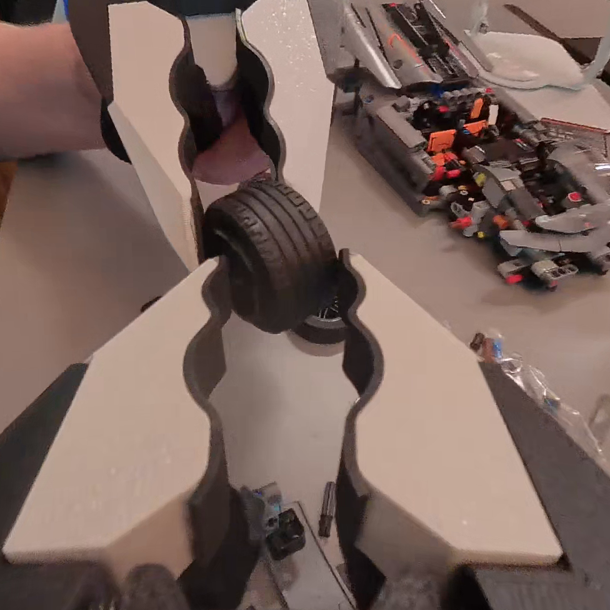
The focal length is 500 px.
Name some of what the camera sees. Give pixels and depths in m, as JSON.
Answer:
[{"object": "partly built grey car", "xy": [497, 162], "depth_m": 0.357}]

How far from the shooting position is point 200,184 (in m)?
0.366

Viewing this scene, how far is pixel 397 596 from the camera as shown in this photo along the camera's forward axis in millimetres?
58

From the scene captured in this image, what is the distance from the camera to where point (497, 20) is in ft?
2.167

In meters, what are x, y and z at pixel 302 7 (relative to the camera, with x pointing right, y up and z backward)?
(-0.002, 0.105, -0.178)

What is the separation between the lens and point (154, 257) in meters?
0.323

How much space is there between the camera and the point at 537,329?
31.0 cm

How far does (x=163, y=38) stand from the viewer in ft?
0.552

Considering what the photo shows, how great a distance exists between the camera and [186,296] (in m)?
0.111

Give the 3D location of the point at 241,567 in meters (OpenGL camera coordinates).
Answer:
(-0.027, -0.107, -0.204)

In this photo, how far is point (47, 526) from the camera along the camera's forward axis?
0.208 feet
